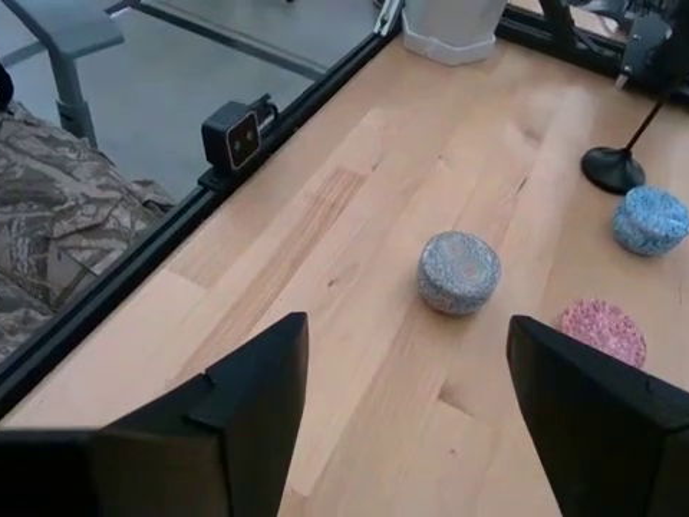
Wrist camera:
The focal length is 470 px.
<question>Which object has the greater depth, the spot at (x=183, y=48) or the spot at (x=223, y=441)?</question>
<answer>The spot at (x=183, y=48) is deeper.</answer>
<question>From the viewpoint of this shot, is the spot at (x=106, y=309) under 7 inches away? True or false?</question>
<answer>false</answer>
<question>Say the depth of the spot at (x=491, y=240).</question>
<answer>Looks like 16.4 inches.</answer>
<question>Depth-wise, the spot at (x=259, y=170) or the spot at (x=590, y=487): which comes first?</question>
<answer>The spot at (x=590, y=487), by the look of it.</answer>
